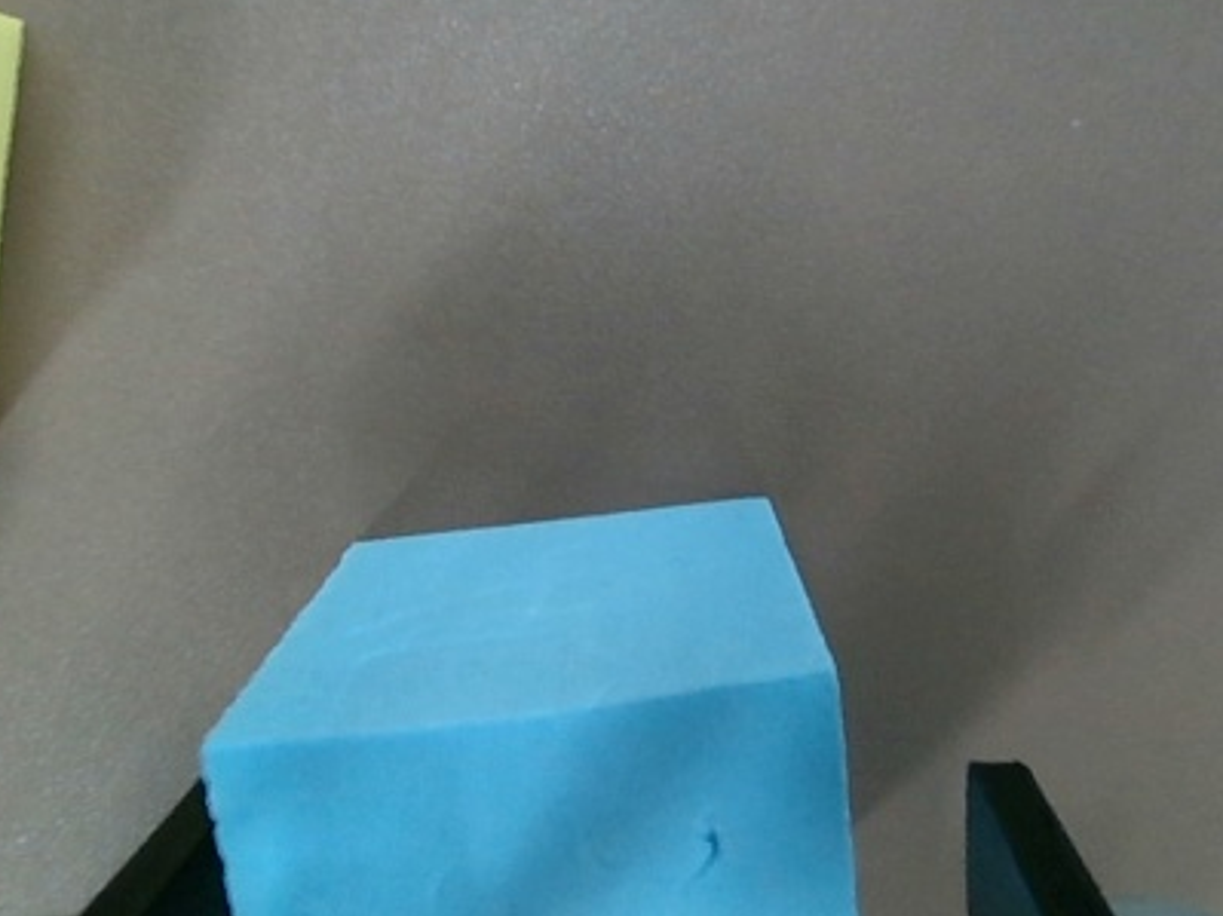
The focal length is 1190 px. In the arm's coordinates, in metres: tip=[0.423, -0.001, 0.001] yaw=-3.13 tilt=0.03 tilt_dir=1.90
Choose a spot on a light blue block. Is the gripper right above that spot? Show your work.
Light blue block: pixel (528, 773)
Spot straight below the gripper: (618, 788)
Gap right in the picture ≈ -0.006 m
Gap up in the picture ≈ 0.030 m
Picture right, in the arm's axes = (cos(yaw), sin(yaw)) = (cos(-3.13), sin(-3.13)) = (-1.000, -0.012)
Picture up, in the arm's axes = (-sin(yaw), cos(yaw)) = (0.012, -1.000)
Move = gap right * picture right + gap up * picture up = -0.006 * (-1.000, -0.012) + 0.030 * (0.012, -1.000) = (0.006, -0.030) m
New position = tip + move = (0.423, -0.001) + (0.006, -0.030) = (0.429, -0.031) m
Distance to move = sqrt(0.006^2 + (-0.030)^2) = 0.031 m
Lined up (within 0.02 m)? 0.031 >= 0.02, so no
